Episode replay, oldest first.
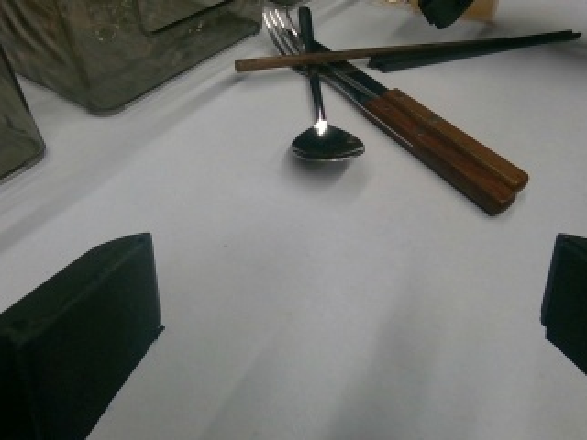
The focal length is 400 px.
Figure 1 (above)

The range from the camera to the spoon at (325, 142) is 20.0 centimeters.
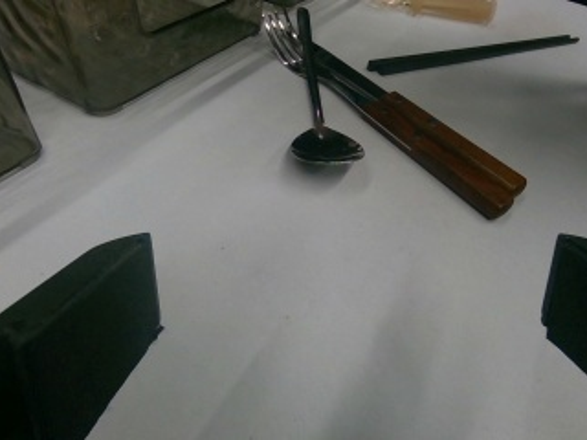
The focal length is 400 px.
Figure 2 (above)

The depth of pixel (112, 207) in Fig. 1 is 17.0 centimeters.
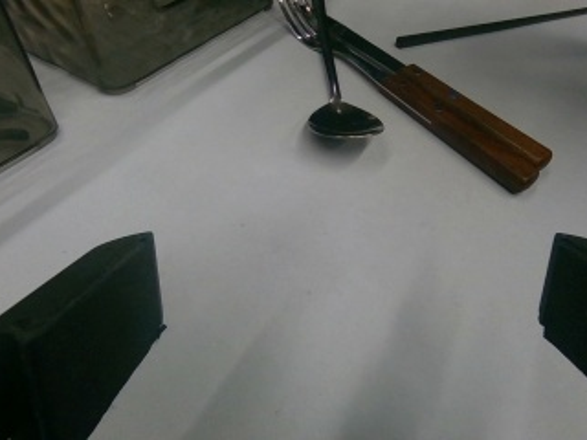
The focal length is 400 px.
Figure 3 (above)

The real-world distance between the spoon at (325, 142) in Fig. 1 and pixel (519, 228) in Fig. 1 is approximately 10.3 centimeters.
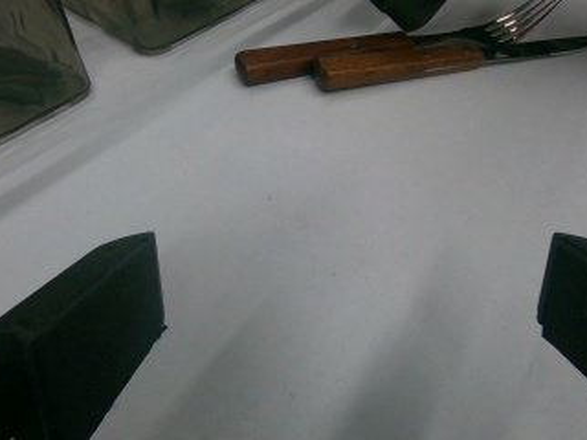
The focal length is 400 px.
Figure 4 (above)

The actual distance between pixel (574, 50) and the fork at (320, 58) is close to 17.0 centimeters.
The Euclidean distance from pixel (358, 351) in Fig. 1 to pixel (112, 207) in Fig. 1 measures 11.5 centimeters.
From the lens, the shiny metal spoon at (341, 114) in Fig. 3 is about 19.6 centimeters away.
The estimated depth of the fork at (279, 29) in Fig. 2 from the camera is 27.8 centimeters.
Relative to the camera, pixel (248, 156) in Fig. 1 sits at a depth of 19.9 centimeters.
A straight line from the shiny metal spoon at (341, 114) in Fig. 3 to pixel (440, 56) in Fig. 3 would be 11.5 centimeters long.
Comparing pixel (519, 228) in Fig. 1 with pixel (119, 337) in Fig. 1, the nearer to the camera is pixel (119, 337) in Fig. 1.
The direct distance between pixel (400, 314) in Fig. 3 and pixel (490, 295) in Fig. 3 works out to 3.7 centimeters.
